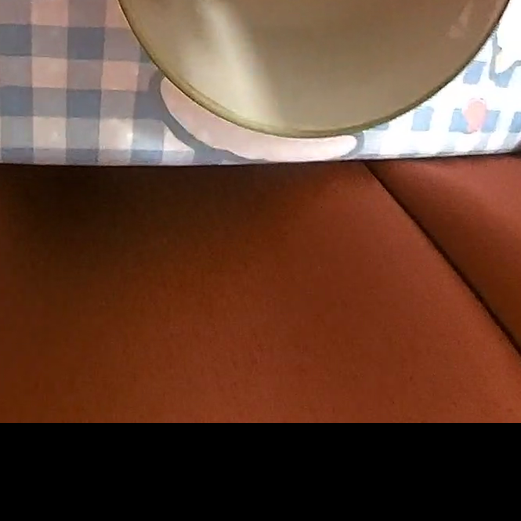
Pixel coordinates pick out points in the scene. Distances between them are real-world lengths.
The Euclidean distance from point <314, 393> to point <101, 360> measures 7.0 cm.
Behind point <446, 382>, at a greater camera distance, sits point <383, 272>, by 4.2 cm.
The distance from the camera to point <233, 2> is 13.9 cm.
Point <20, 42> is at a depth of 16.2 cm.
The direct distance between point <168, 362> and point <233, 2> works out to 11.7 cm.
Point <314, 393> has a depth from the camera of 15.4 cm.
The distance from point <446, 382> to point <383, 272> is 5.9 cm.
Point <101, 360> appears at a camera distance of 14.6 cm.
